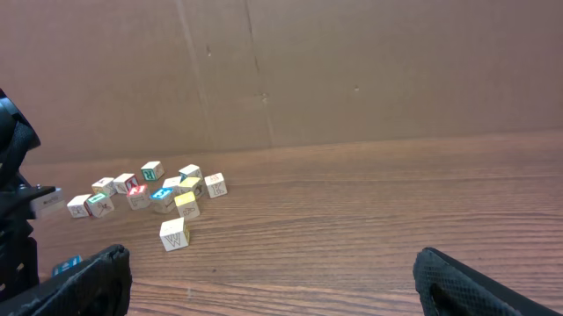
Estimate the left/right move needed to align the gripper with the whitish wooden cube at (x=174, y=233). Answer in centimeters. Left by 14.1cm.
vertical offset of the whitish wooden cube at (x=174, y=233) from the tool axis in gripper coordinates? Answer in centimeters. Down by 17.9cm.
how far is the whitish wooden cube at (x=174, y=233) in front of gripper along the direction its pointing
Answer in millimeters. Roughly 230mm.
